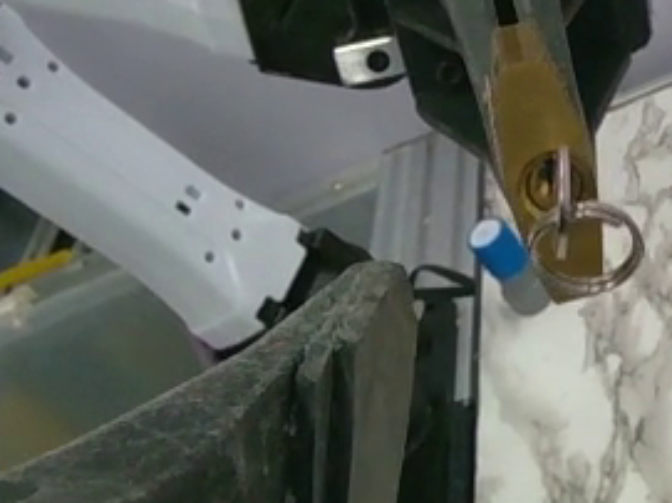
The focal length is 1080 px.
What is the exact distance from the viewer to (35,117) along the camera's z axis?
1.731 ft

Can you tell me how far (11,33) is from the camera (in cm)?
52.9

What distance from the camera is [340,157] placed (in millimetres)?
913

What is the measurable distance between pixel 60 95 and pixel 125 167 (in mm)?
43

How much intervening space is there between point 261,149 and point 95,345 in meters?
0.211

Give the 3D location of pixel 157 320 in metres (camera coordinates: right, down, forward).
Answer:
(-0.136, 0.053, 0.933)

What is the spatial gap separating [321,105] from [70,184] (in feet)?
1.203

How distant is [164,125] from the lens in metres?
0.907

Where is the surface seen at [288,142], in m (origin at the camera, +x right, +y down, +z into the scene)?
(-0.035, -0.090, 0.907)

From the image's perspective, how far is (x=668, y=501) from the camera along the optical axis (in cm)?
53.0

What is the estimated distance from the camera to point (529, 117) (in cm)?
14.9

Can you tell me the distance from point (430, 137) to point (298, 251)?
31.9 centimetres

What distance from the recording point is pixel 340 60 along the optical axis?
0.894 feet

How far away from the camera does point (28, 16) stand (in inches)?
33.31

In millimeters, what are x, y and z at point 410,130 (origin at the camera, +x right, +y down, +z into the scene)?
(61, -99, 885)

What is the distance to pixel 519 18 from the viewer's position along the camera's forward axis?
19.9 cm
